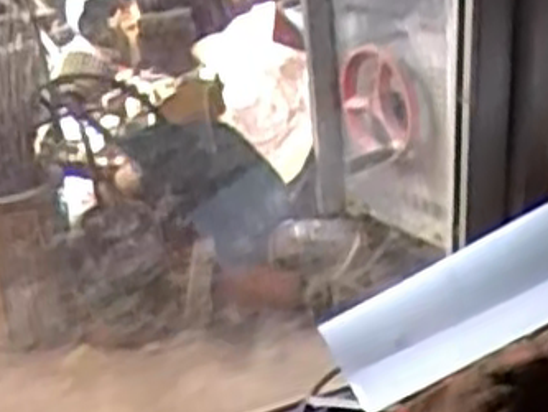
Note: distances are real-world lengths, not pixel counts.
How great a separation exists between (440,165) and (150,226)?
574 mm

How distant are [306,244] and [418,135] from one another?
0.365 m

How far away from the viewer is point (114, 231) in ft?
3.559

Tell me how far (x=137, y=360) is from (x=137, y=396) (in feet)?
0.303

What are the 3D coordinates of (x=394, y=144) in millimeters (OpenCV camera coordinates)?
(178, -91, 1526)

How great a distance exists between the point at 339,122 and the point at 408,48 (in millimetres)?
158

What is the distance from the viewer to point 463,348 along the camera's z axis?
103.4cm

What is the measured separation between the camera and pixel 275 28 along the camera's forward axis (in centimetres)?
190.2

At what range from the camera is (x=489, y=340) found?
1.033 meters

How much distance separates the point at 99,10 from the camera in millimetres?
2649

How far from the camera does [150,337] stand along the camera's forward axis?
1.568 m

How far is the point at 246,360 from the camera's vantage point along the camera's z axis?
1.562 m

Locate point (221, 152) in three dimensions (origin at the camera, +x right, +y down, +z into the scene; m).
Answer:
(-0.060, -0.061, 1.209)

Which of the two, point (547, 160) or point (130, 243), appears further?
point (547, 160)

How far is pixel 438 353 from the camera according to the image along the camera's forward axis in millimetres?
1036

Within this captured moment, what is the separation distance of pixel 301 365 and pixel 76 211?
547mm

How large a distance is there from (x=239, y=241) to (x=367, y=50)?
33.3 centimetres

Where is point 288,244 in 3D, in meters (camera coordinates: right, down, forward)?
(0.027, 0.068, 1.808)

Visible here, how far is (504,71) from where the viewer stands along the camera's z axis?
3.843 feet
